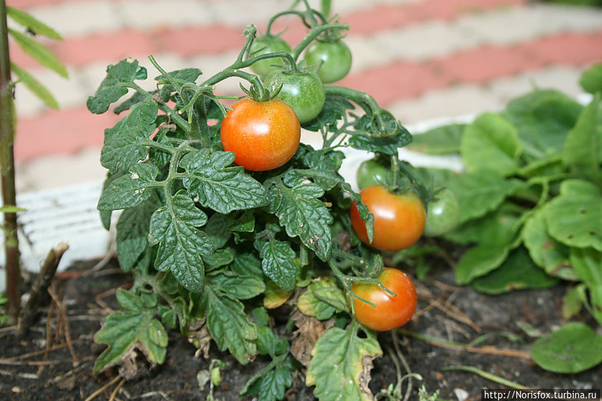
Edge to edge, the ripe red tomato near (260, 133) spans 3 centimeters.
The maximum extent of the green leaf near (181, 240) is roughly 4 centimeters.
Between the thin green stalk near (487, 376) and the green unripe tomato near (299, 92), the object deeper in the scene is the thin green stalk.
